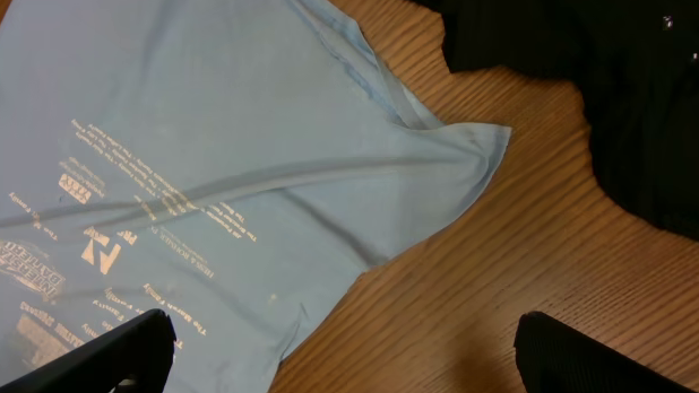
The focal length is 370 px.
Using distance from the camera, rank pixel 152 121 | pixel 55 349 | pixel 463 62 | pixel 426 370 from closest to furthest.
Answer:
pixel 463 62 → pixel 426 370 → pixel 152 121 → pixel 55 349

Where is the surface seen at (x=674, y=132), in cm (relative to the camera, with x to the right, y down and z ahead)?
(23.9, -4.7, 27.0)

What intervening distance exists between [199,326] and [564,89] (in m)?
0.415

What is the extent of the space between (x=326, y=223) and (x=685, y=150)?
0.286m

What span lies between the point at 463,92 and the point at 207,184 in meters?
0.259

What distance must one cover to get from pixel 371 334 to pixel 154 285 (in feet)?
0.787

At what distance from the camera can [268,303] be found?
0.370 metres

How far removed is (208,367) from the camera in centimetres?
39.1

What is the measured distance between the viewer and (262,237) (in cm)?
36.4

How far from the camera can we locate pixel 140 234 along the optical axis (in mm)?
391

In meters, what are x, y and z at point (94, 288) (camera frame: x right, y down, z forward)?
(-0.290, 0.105, 0.410)

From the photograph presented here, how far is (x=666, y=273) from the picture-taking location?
0.979ft

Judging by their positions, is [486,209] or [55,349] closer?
[486,209]

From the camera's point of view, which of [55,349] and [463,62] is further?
[55,349]

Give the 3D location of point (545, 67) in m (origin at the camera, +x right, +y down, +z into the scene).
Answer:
(0.153, -0.101, 0.287)

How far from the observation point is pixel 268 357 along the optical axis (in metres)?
0.376

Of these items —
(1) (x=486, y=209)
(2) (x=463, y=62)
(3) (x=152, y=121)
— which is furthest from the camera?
(3) (x=152, y=121)

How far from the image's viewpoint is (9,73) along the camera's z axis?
0.403m

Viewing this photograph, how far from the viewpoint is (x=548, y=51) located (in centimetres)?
28.1

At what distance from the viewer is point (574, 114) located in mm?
299

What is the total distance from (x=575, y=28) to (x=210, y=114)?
1.055 ft

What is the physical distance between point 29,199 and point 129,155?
0.483 feet

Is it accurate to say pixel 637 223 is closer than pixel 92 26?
Yes
